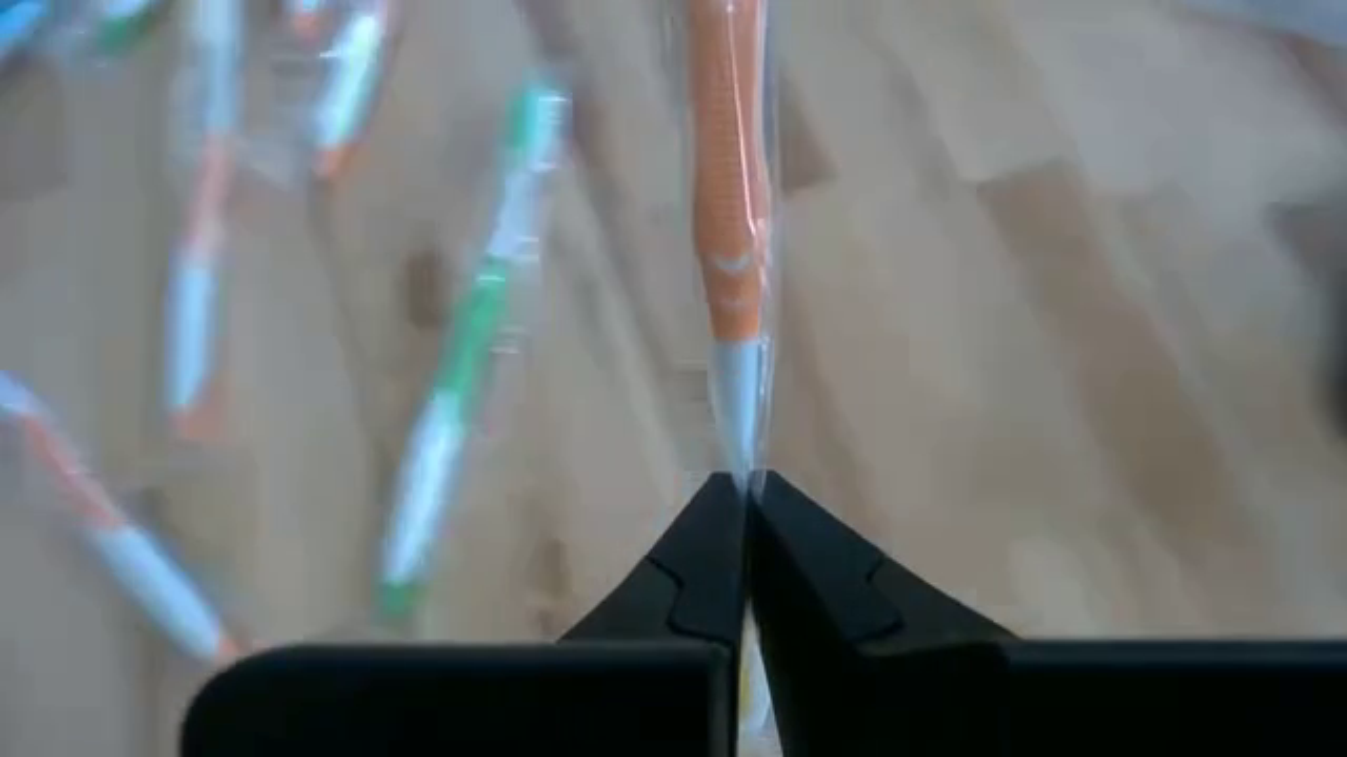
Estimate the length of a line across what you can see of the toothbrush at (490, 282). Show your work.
Real size ≈ 19.7 cm
Edges: (383, 619), (553, 85)
Size in the image = sqrt((553 - 383)^2 + (619 - 85)^2) = 560 px
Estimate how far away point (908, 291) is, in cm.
23.4
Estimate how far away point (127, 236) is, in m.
0.248
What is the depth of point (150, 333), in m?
0.237
